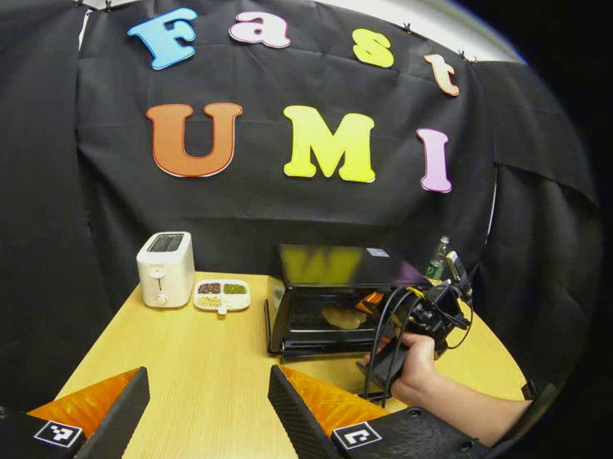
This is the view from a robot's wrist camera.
1. Range to the table located at [194, 369]? Give it in cm. No need to be exact. Digits only.
39
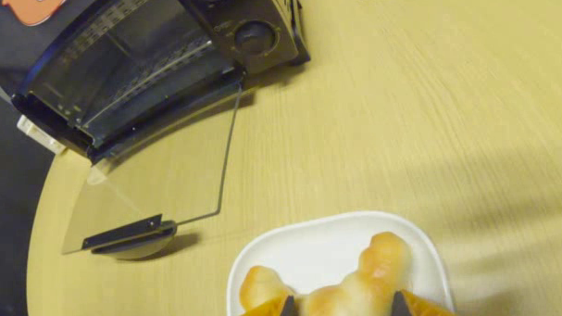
2. Range to the white plate located at [426, 265]? Give it in cm. No need to be exact. Digits only.
14
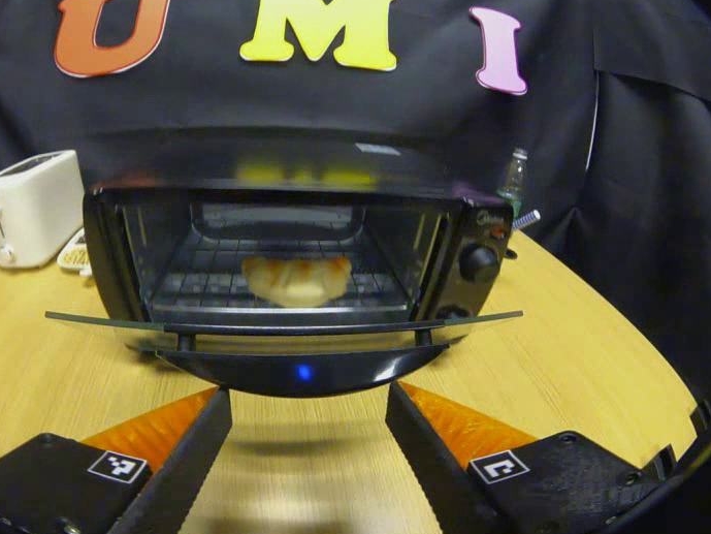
3. Range to the spot at [440, 429]? Give it in cm. No need to be exact. Digits only.
11
